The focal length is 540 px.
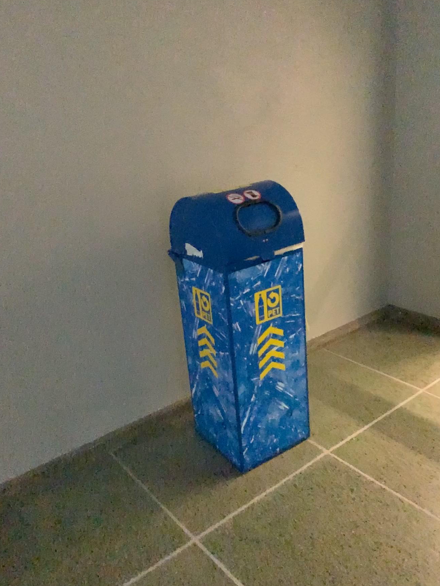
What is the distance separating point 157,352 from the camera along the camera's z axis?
2.43m

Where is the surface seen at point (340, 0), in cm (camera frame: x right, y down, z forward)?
(59, -143, 259)

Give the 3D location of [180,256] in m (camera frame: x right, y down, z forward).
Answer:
(-0.15, -0.14, 2.04)

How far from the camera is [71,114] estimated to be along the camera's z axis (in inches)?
76.3

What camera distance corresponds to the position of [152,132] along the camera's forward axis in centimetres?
216

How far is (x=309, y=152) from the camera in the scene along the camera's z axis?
271 centimetres

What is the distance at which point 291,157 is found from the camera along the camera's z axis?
2648 mm

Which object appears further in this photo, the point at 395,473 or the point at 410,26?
the point at 410,26

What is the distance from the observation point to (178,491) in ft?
6.90

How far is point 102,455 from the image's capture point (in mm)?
2314

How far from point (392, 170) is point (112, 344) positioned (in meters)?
1.91

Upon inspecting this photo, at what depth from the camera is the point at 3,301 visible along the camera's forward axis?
195cm

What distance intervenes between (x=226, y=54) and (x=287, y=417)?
1545 mm

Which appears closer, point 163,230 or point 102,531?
point 102,531

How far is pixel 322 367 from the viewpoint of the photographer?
288 cm

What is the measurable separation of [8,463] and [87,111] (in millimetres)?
1377

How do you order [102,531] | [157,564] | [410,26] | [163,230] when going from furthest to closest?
[410,26]
[163,230]
[102,531]
[157,564]

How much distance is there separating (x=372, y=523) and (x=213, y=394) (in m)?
0.73

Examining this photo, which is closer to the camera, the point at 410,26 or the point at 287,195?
the point at 287,195

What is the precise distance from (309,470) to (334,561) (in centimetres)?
43

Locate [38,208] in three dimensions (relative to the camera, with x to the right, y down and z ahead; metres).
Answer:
(-0.66, -0.31, 1.95)

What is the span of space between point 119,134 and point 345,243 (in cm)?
150

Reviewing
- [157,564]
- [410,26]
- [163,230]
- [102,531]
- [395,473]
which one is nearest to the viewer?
[157,564]
